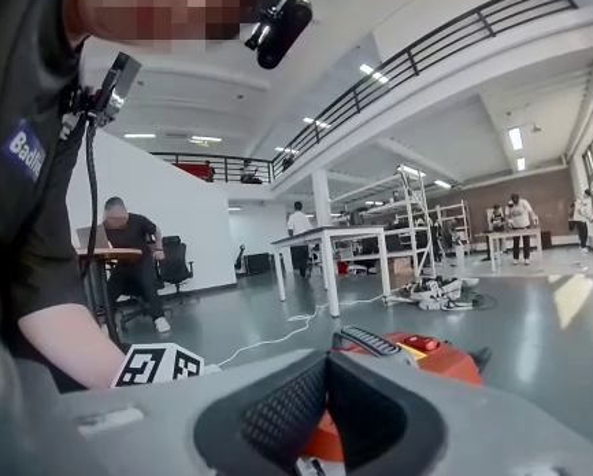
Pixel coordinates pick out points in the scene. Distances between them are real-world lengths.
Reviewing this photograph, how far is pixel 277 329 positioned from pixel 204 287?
2.920 m

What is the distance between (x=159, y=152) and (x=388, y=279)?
6255 mm

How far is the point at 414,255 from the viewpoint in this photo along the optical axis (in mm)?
2714

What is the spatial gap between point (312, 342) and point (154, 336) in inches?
58.70

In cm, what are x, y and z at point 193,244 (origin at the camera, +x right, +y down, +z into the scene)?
(-199.3, 12.1, 391.1)

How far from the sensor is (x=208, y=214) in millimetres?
4169

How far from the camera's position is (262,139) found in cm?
719.6

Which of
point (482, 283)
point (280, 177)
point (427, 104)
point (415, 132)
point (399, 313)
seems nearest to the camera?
point (399, 313)

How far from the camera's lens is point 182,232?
3.818 meters

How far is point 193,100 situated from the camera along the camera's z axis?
19.962ft

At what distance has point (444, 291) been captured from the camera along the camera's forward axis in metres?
1.372

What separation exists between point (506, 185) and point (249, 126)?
9377 millimetres

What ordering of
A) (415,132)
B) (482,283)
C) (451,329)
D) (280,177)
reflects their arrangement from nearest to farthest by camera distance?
(451,329) → (482,283) → (415,132) → (280,177)

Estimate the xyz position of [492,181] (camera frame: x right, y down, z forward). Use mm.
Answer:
(6108, -1897, 4752)

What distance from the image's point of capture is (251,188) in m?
6.107

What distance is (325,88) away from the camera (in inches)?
222.25

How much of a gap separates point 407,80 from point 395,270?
310.5 cm

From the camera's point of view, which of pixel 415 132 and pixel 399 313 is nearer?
pixel 399 313

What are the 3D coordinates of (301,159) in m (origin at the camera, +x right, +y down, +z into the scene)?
(0.099, -1.826, 4.725)

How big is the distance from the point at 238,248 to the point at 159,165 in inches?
143.69

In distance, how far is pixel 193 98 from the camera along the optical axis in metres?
5.983

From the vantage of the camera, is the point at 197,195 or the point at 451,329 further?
the point at 197,195

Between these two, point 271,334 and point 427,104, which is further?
point 427,104
